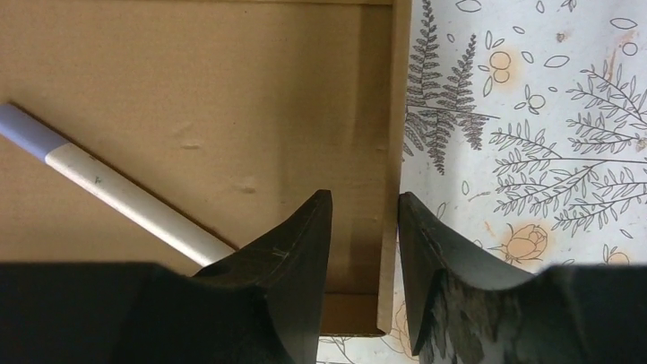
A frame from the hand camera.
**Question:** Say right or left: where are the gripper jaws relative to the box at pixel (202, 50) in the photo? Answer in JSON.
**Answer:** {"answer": "right"}

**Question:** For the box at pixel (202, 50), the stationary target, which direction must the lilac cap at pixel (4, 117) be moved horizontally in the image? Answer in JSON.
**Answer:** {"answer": "right"}

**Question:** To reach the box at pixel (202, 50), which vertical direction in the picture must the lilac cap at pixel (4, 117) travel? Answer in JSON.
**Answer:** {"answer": "up"}

